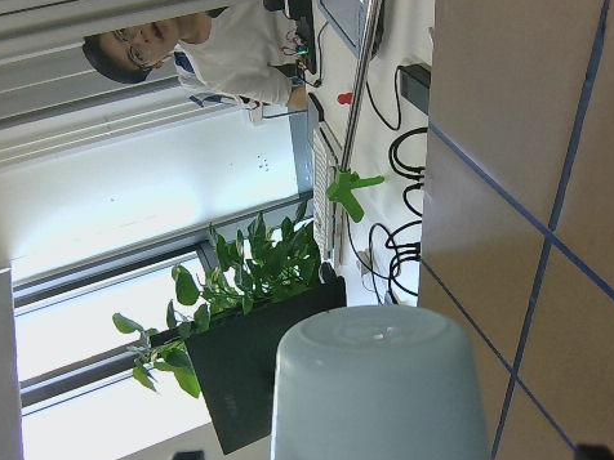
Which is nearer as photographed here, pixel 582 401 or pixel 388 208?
pixel 582 401

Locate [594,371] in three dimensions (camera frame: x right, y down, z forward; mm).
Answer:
(292, 144, 591)

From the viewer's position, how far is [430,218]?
0.843 metres

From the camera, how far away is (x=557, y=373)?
0.657 m

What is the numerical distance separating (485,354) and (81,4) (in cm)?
63.8

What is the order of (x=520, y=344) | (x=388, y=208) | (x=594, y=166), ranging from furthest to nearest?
(x=388, y=208) > (x=520, y=344) > (x=594, y=166)

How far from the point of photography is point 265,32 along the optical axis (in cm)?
162.1

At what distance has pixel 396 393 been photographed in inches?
6.36

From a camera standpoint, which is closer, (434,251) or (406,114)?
(434,251)

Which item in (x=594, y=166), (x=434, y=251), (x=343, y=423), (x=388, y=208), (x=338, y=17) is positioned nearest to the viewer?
(x=343, y=423)

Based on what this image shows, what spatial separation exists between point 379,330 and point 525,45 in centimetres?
44.6

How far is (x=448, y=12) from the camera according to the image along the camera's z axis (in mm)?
641

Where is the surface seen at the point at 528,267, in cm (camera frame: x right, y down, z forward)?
(24.4, 4.1, 64.9)

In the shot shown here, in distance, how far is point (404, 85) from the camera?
891 millimetres

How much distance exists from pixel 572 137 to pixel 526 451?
0.468 meters

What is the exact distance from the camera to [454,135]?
71.0 centimetres

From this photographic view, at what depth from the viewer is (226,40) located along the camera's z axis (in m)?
1.611

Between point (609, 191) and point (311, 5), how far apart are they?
35.46 inches

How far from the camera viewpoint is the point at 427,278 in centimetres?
92.0

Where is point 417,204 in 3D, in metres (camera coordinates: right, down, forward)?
(0.178, -0.042, 0.963)

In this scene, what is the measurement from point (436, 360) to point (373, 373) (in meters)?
0.019

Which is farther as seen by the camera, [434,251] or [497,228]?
[434,251]

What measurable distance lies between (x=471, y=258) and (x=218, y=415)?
717 mm
